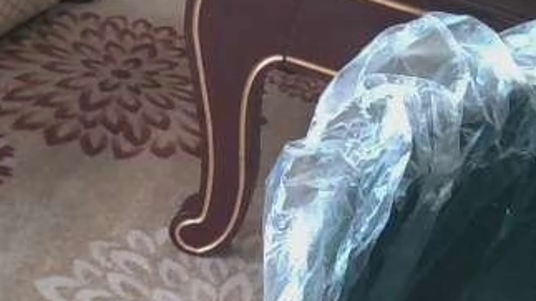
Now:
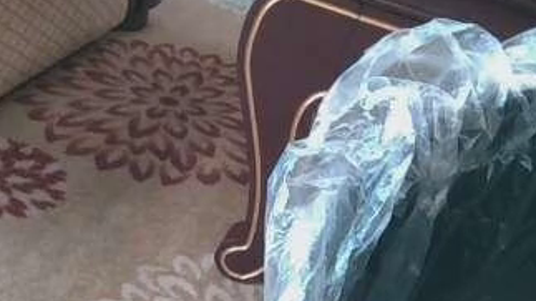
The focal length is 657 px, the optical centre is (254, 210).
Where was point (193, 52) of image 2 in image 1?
[146, 24]
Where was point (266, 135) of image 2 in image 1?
[216, 103]
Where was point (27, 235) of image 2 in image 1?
out of view
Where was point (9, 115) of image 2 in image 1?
out of view
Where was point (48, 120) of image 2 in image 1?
out of view
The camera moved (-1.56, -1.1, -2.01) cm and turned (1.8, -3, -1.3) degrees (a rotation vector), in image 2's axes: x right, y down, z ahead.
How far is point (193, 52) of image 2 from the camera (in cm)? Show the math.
Same point in image 1: (146, 24)
Lens distortion: small
With the camera's turn undone = (146, 24) rotated by (-1.8, 3, 1.3) degrees = (186, 45)
Parallax in x = 186 − 193 = -7 px, too small to triangulate
Depth ≈ 151.8 cm
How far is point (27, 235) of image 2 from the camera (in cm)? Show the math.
Same point in image 1: out of view, so can't triangulate
Depth ≈ 90.4 cm
